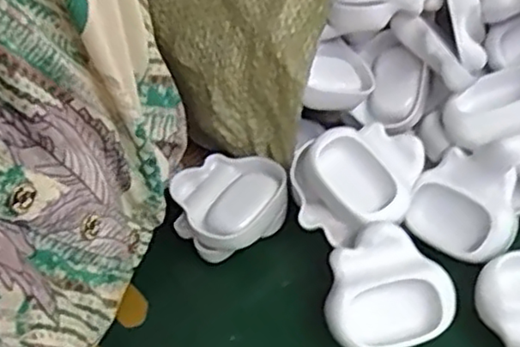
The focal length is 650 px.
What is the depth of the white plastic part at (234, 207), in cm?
38.3
